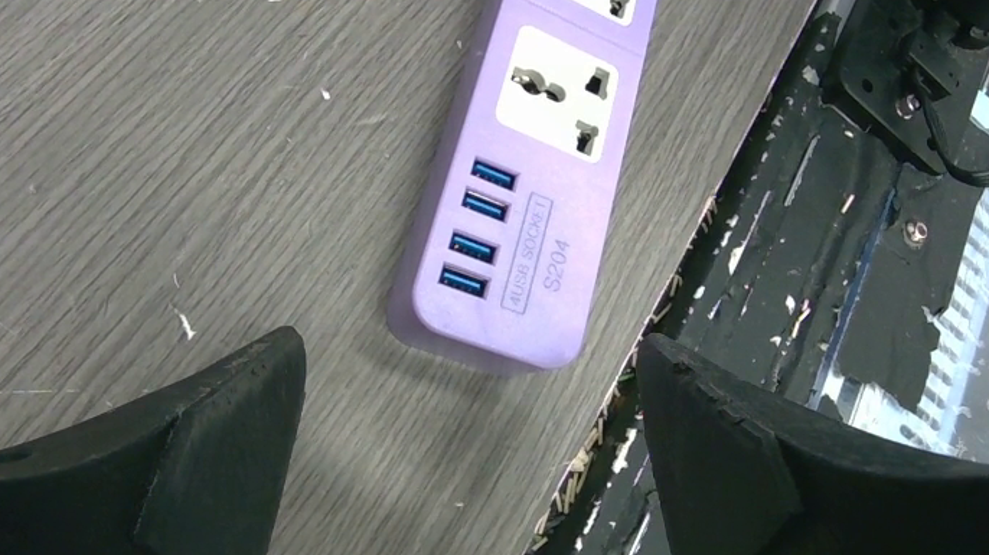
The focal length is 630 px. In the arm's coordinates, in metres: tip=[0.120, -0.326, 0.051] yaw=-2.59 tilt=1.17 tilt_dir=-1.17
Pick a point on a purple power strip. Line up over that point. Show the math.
Purple power strip: at (539, 152)
Going straight down, the gripper lands at: (456, 351)
Offset right in the picture ≈ 0.022 m
Offset up in the picture ≈ 0.056 m
Picture right, in the arm's axes = (cos(yaw), sin(yaw)) = (cos(-2.59), sin(-2.59)) = (-0.852, -0.524)
Picture up, in the arm's axes = (-sin(yaw), cos(yaw)) = (0.524, -0.852)
Move = offset right · picture right + offset up · picture up = 0.022 · (-0.852, -0.524) + 0.056 · (0.524, -0.852) = (0.011, -0.059) m
Goal = tip + move = (0.120, -0.326) + (0.011, -0.059) = (0.131, -0.385) m
Distance to move = √(0.011² + (-0.059)²) = 0.060 m
Lined up to begin with (within 0.02 m)? 0.060 ≥ 0.02, so no
